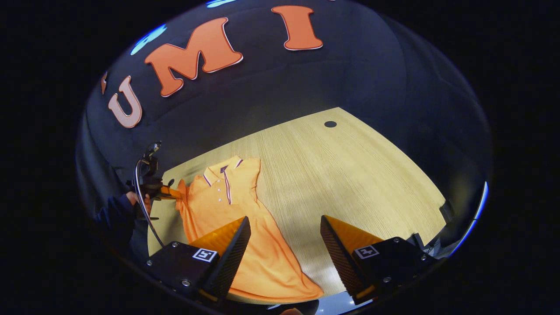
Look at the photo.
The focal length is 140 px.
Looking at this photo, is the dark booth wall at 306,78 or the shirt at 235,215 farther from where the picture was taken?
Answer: The dark booth wall.
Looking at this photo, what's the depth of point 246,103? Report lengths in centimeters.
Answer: 51.8 cm.
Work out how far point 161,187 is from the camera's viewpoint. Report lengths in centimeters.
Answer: 30.6 cm.
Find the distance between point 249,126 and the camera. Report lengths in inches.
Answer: 24.1 in.
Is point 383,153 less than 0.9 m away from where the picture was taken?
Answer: Yep.
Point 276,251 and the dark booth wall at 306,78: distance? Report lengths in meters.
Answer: 0.654 m.
